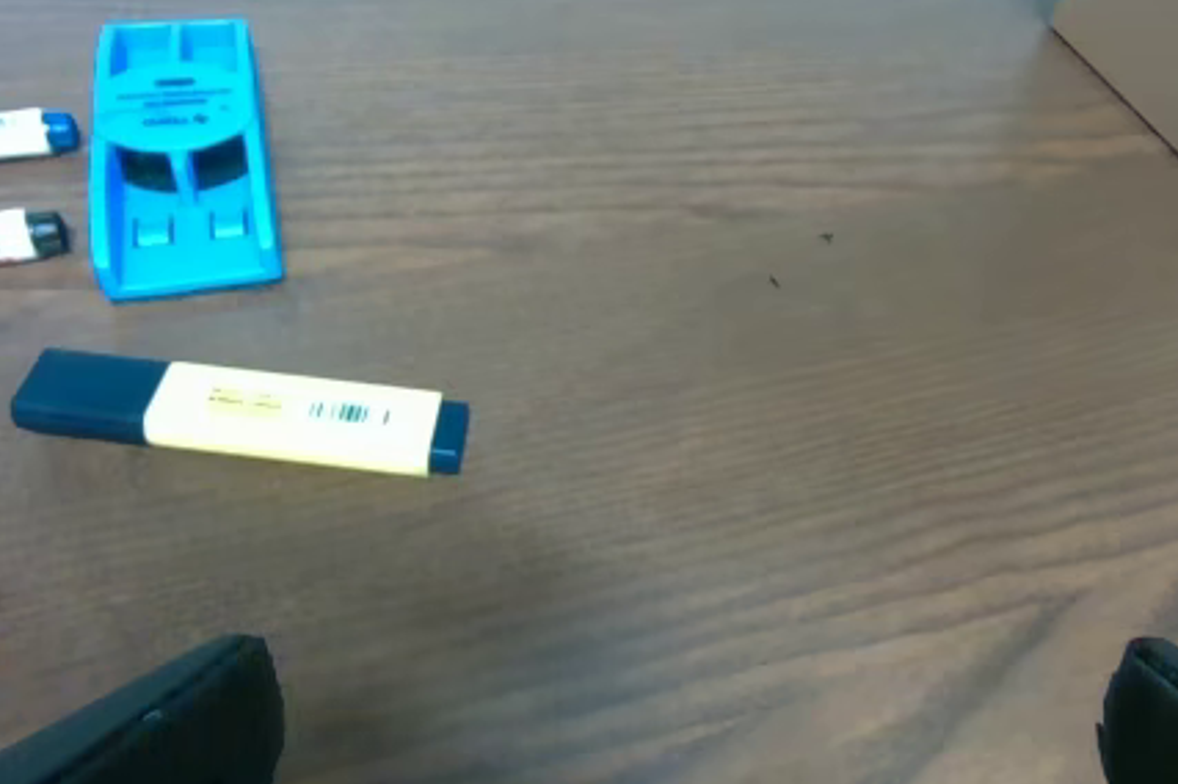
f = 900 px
What gripper opening do I need for the highlighter seen at (x=92, y=396)?
A. 2.4 centimeters B. 1.2 centimeters
Answer: A
Could you tell me how long the highlighter seen at (x=92, y=396) is in the real world?
A. 39.6 centimeters B. 6.2 centimeters C. 11.5 centimeters D. 21.4 centimeters
Answer: C
